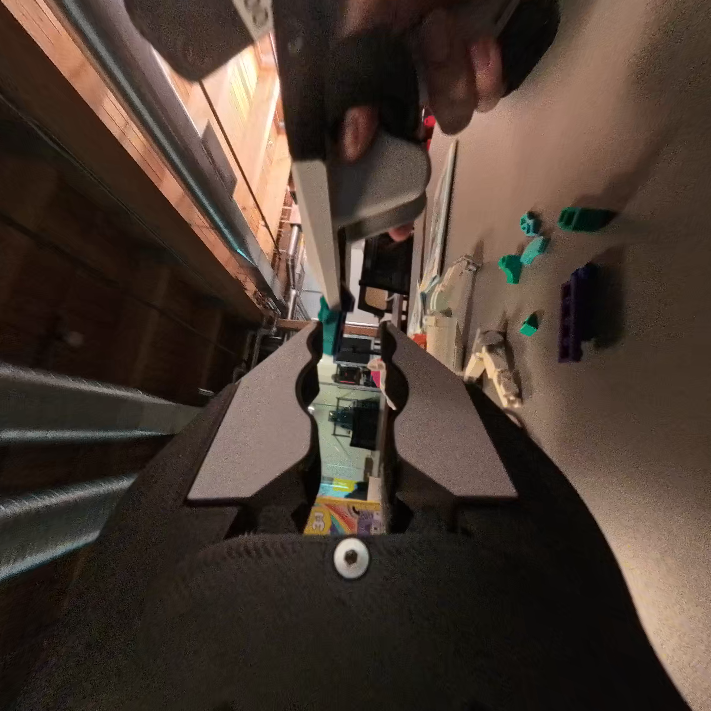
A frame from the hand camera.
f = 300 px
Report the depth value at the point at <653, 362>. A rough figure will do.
Roughly 3 inches.

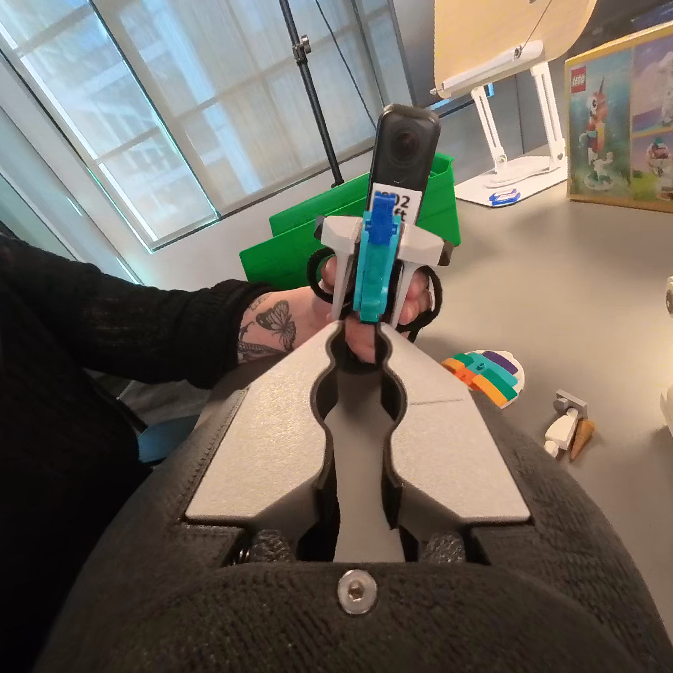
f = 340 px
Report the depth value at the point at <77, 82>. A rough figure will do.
Roughly 102 inches.

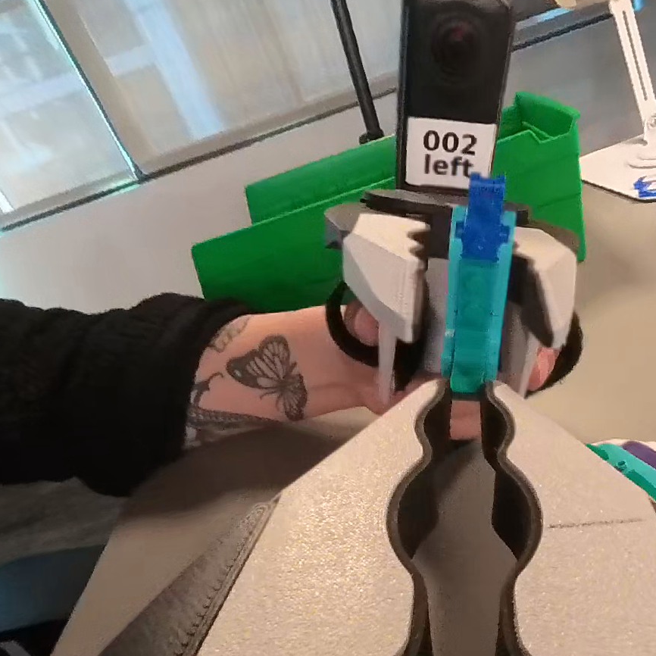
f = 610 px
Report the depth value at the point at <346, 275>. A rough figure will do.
Roughly 8 inches.

